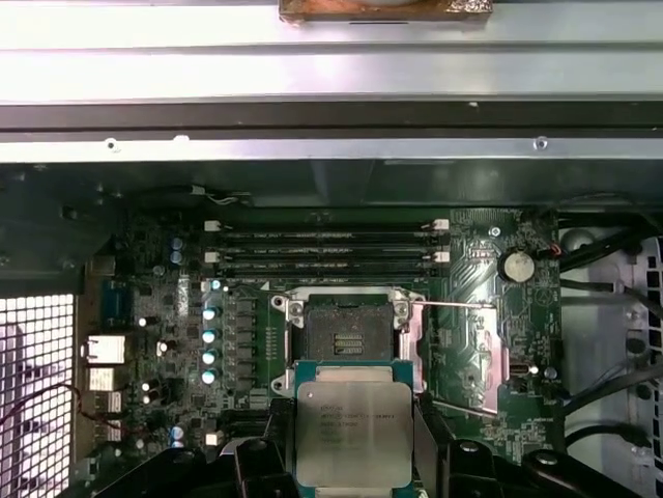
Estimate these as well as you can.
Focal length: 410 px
From the cpu at pixel (352, 425), how far is the spot at pixel (577, 90)?
=> 28.5 centimeters
Using depth, how far is the spot at pixel (606, 59) from the spot at pixel (605, 429)?
=> 25.9 centimeters
Tell me the distance from the viewpoint to the spot at pixel (490, 40).
=> 29.5 centimeters
